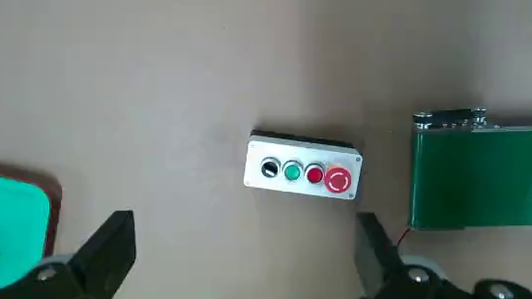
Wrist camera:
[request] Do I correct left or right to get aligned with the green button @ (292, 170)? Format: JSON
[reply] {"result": "right"}
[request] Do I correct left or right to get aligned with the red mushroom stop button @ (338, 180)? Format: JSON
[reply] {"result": "right"}
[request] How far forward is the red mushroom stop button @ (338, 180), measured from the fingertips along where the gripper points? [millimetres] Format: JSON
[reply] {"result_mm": 373}
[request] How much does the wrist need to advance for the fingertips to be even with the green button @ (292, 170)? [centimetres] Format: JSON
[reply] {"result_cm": 38.2}
